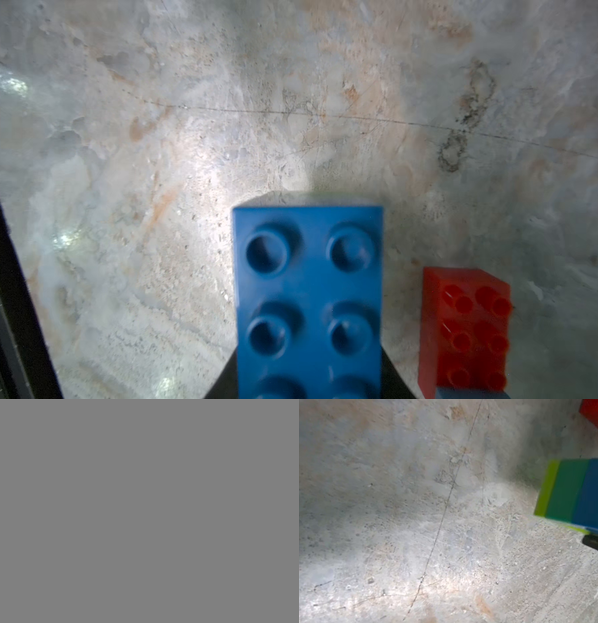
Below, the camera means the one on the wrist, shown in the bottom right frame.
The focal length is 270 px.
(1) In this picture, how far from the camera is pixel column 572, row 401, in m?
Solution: Somewhere near 0.194 metres.
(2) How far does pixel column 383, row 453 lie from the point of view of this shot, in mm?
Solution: Depth: 154 millimetres.
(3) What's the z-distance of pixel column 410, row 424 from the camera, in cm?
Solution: That's 15.7 centimetres.
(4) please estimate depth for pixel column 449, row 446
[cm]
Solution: Maybe 16.6 centimetres.
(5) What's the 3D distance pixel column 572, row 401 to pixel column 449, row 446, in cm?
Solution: It comes to 9.9 centimetres.
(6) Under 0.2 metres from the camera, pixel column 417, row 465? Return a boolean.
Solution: true
